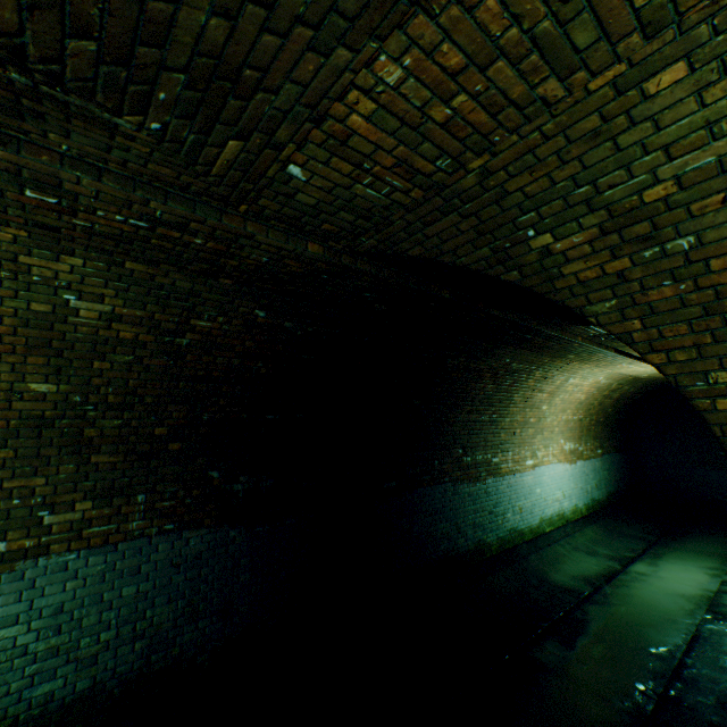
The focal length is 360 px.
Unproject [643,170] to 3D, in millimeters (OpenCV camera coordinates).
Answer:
(1438, -989, 1866)

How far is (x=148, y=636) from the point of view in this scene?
3869 millimetres

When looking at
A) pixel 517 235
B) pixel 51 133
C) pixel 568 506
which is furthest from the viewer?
pixel 568 506

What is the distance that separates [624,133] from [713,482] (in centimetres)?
1724

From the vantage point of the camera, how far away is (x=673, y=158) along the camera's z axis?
1.78 m

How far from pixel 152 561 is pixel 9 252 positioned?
329 centimetres

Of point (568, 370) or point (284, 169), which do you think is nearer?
point (284, 169)

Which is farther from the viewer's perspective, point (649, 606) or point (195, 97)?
point (649, 606)

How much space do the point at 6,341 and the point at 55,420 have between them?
2.83 ft

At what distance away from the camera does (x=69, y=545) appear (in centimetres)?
357

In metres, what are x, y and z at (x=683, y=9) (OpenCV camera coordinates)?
(1.15, -1.27, 1.30)

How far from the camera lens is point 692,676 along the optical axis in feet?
15.6

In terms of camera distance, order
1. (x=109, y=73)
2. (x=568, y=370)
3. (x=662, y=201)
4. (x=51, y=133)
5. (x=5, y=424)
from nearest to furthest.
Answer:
(x=109, y=73) < (x=51, y=133) < (x=662, y=201) < (x=5, y=424) < (x=568, y=370)

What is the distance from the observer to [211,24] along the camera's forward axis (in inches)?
44.7

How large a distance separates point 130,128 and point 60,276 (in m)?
1.96

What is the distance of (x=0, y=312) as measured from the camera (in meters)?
2.88

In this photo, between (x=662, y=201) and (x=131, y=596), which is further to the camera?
(x=131, y=596)

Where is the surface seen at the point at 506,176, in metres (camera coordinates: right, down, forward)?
(0.81, -1.06, 2.07)

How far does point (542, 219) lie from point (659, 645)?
23.6ft

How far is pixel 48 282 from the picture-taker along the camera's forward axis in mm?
2838

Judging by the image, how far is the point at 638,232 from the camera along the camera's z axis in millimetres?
2117

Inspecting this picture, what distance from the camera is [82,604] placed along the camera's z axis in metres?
3.58

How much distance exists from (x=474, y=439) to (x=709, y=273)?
20.6ft
